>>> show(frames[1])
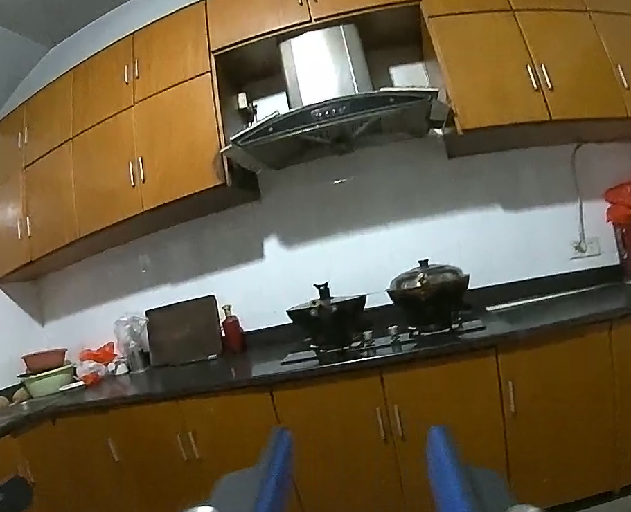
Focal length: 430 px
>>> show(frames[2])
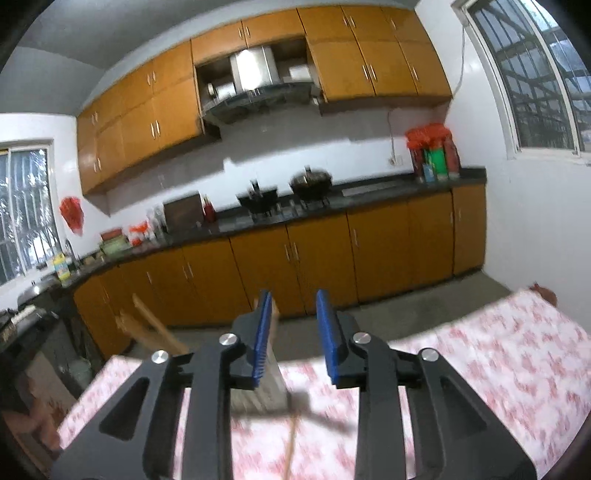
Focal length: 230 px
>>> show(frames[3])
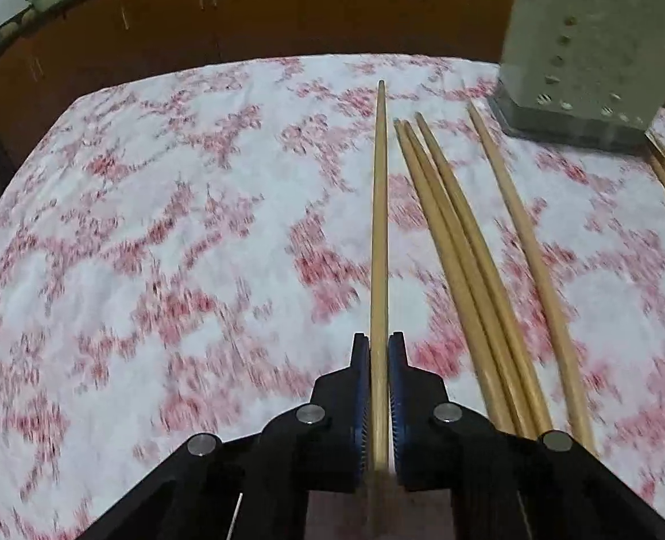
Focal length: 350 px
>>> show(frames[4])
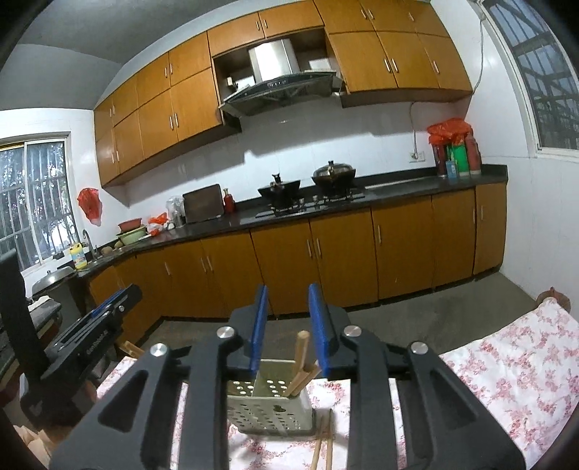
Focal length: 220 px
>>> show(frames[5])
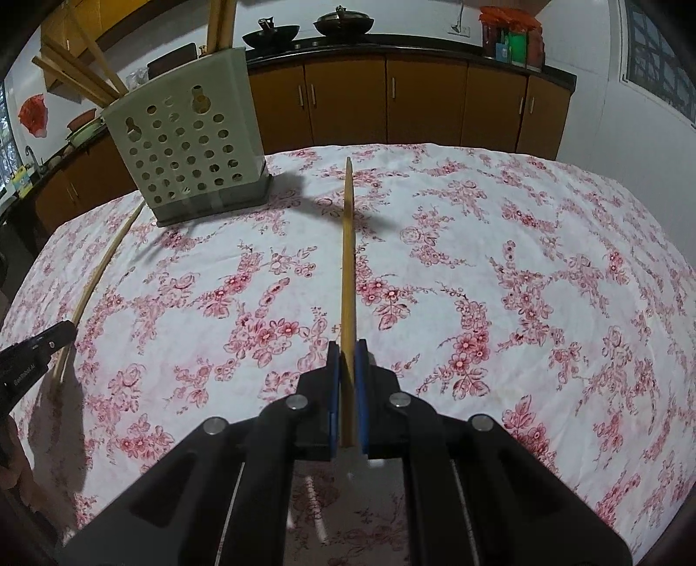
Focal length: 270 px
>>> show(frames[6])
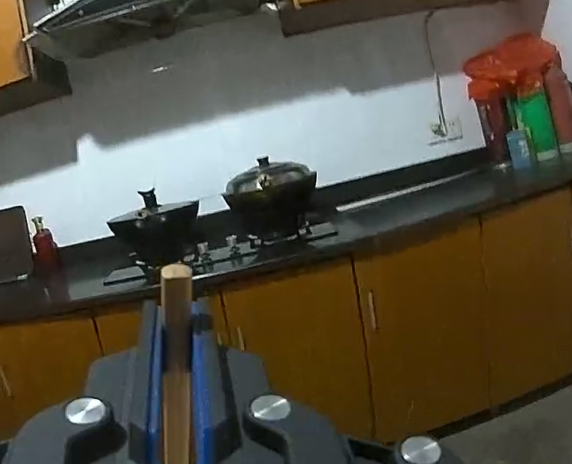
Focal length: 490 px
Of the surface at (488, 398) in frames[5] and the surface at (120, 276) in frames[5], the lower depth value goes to the surface at (488, 398) in frames[5].
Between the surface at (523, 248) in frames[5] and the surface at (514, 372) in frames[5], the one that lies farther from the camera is the surface at (523, 248) in frames[5].
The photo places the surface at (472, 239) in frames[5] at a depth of 0.19 metres.
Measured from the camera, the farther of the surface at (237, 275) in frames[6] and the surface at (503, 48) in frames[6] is the surface at (503, 48) in frames[6].
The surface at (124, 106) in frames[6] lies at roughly 1.81 metres from the camera.
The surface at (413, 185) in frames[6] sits 1.94 metres from the camera.
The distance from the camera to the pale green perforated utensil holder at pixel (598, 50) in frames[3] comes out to 0.13 metres.
